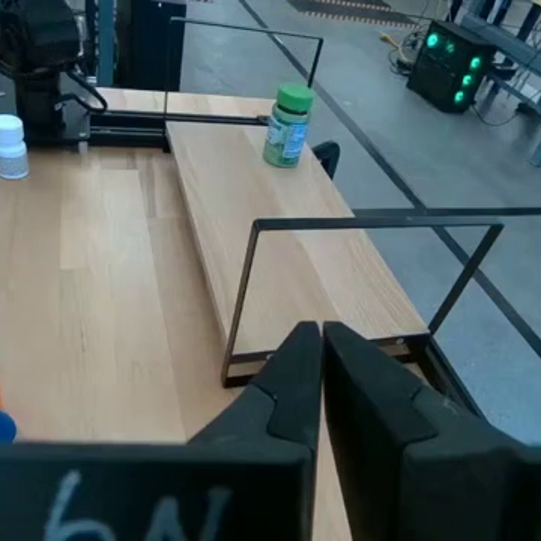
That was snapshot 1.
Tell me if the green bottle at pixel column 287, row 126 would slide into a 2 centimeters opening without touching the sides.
No.
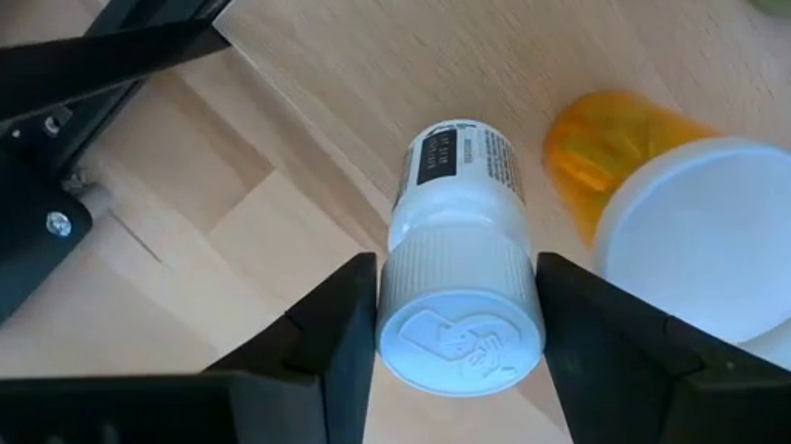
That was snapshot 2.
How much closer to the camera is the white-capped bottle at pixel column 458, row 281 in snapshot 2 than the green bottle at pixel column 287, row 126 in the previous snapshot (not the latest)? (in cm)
52.3
